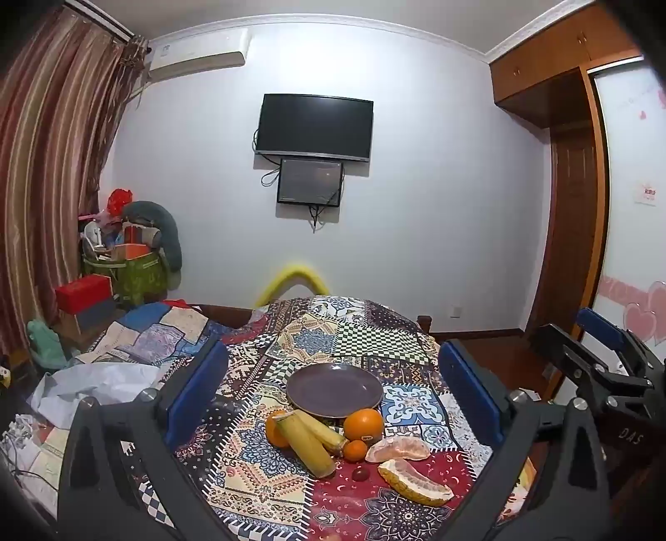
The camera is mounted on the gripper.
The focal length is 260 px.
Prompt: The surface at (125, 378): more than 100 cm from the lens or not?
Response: No.

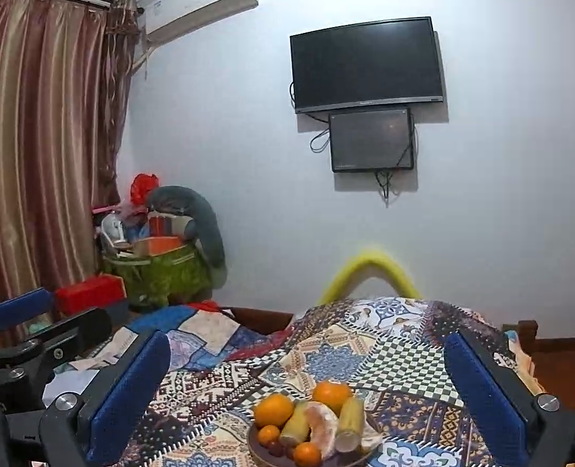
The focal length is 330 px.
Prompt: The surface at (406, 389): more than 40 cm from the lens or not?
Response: Yes.

